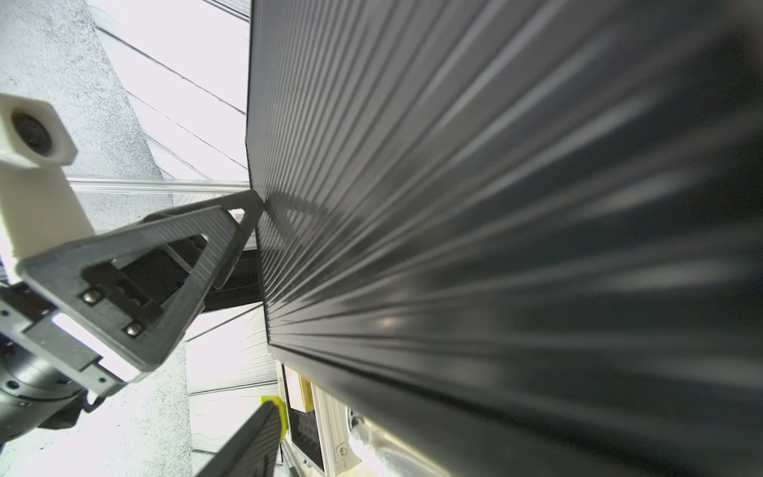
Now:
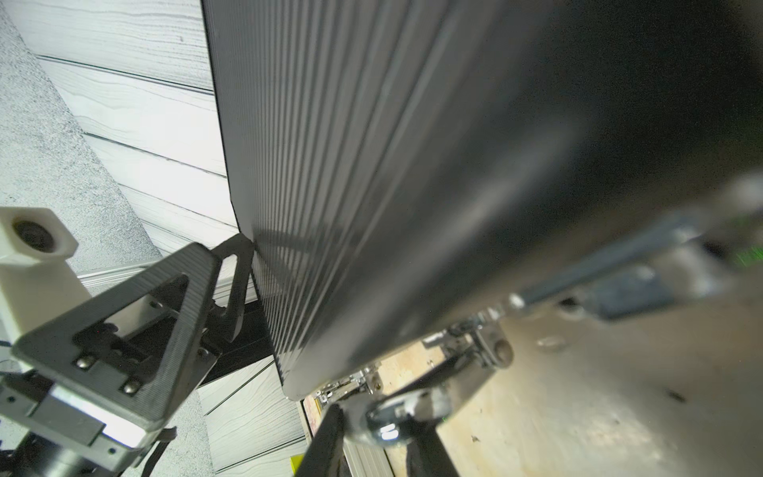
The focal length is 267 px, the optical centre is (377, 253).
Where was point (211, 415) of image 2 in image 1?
[192, 342]
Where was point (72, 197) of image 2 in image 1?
[77, 94]
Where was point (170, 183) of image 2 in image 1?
[182, 104]
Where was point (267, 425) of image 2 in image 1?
[243, 363]
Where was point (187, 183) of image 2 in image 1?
[199, 108]
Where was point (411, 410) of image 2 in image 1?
moved
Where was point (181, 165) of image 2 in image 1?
[196, 88]
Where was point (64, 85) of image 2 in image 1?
out of view
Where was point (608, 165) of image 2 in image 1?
moved
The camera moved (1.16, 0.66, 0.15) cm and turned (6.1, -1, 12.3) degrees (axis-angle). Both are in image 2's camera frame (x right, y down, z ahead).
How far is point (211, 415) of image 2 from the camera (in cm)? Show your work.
Same point in image 1: (192, 342)
Lens distortion: small, but non-square pixels can throw off triangulation
Depth ≈ 69.4 cm
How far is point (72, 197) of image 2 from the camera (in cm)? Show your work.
Same point in image 1: (77, 94)
Lens distortion: small, but non-square pixels can throw off triangulation
Depth ≈ 52.8 cm
